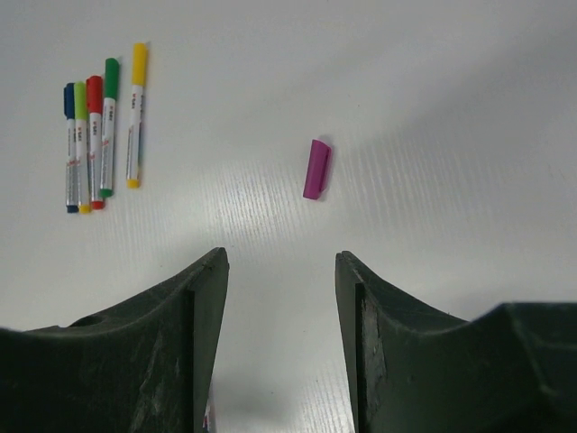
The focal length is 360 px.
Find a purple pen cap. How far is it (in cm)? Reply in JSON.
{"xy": [319, 160], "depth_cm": 25.1}
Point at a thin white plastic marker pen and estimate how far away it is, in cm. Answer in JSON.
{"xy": [81, 113], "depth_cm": 37.0}
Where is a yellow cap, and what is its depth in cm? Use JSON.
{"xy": [141, 50], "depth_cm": 34.0}
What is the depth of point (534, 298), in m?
0.20
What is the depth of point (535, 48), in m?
0.21
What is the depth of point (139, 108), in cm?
33.7
